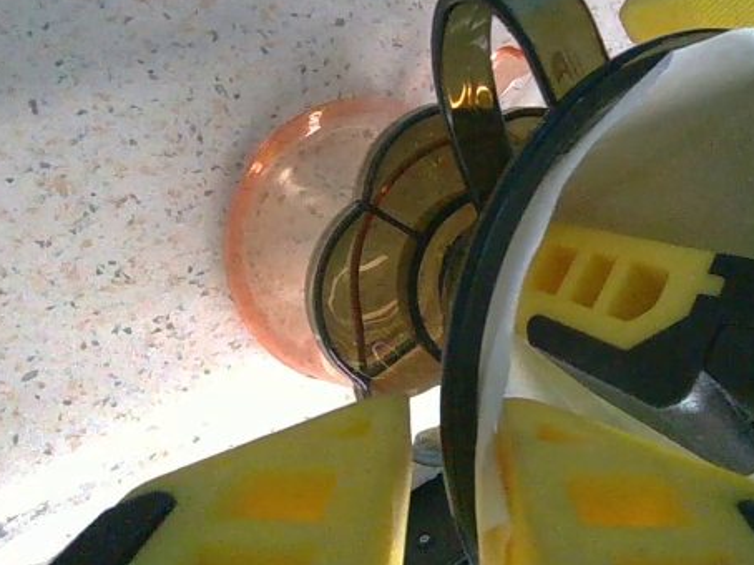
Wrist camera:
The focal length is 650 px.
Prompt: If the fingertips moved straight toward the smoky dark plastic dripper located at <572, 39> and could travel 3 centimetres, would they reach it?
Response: No.

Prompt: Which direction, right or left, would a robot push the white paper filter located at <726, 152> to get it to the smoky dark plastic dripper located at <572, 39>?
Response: Left.

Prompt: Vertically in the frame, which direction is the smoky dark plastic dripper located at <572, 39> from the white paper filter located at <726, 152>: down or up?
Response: Up.

